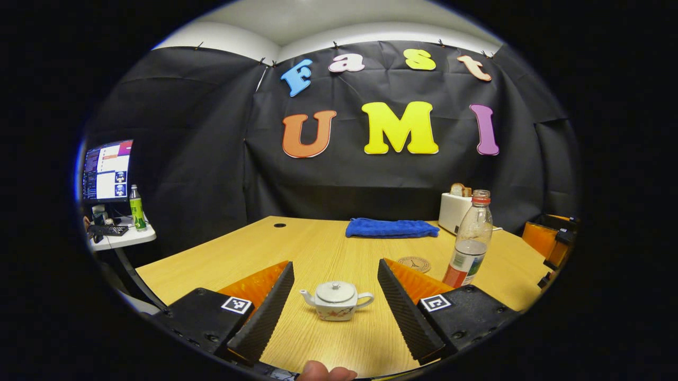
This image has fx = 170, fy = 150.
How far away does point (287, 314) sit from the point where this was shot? The depth is 19.4 centimetres.
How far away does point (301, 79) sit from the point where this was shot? The depth is 82.6 centimetres.
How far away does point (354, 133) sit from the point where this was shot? The depth is 75.2 centimetres.
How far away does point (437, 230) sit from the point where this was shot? The depth is 51.3 centimetres.
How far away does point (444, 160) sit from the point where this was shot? The depth is 62.8 centimetres.
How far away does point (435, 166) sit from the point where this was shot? The depth is 64.5 centimetres.
